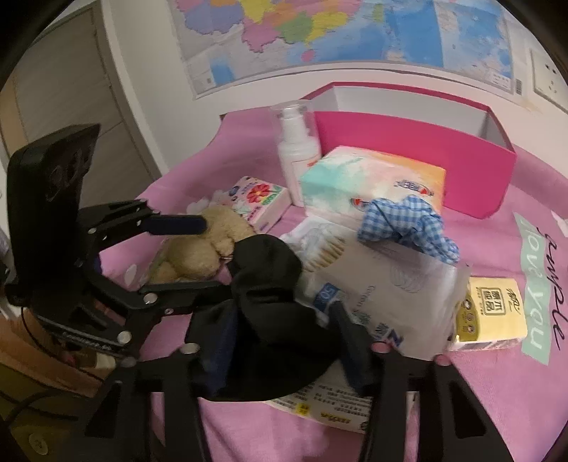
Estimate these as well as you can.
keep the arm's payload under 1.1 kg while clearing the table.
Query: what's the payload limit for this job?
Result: 1.1 kg
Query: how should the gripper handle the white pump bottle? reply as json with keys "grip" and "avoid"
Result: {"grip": "hold the body gently and keep it upright", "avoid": "pressing down on the pump top"}
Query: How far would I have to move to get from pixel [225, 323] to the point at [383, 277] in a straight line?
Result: 0.098 m
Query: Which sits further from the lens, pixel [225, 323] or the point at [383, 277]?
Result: the point at [383, 277]
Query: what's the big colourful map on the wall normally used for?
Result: it's used for looking up places and seeing where they are.
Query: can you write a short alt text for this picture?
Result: a black robot arm beside a cluttered pink table with packages, cloth items and a pump bottle.
